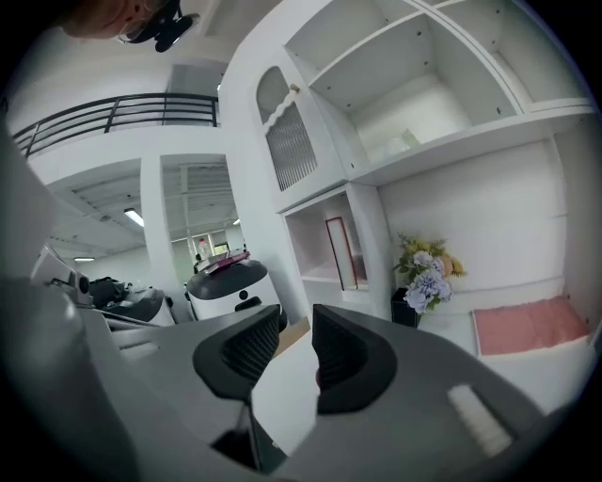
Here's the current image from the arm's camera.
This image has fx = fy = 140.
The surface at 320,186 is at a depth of 35.9 cm.
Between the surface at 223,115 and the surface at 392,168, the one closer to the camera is the surface at 392,168.
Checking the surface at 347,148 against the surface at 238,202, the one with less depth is the surface at 347,148.
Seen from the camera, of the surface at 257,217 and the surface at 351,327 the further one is the surface at 257,217.
